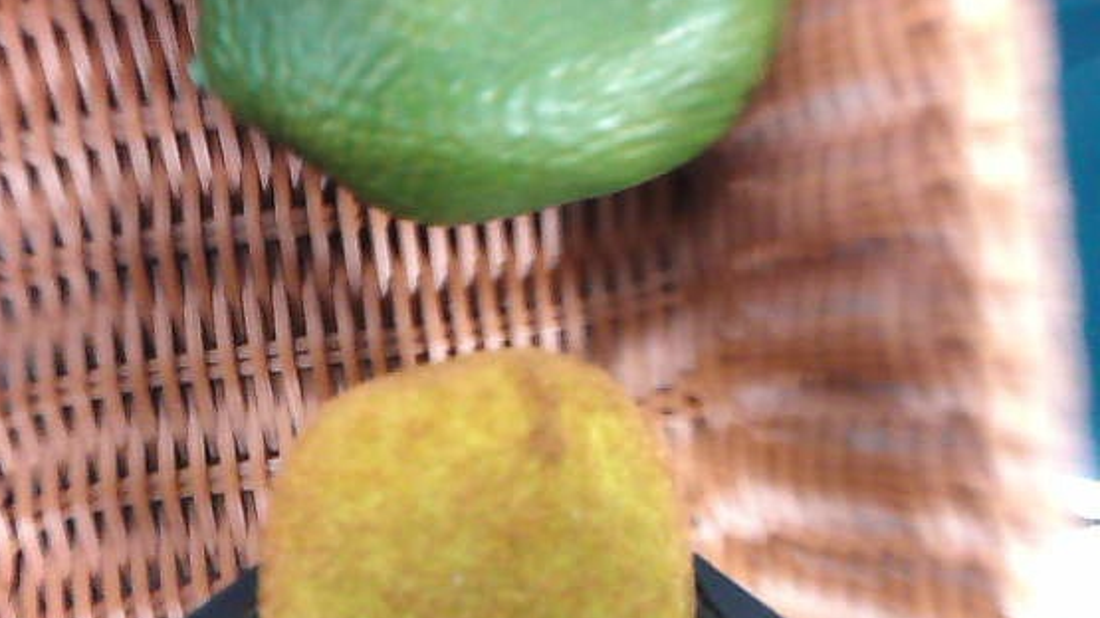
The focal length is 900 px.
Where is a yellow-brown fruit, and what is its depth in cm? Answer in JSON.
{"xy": [476, 601], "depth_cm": 9.3}
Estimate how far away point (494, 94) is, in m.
0.123
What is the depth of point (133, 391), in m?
0.168
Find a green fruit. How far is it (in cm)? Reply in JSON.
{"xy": [488, 40], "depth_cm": 12.0}
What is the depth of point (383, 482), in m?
0.097
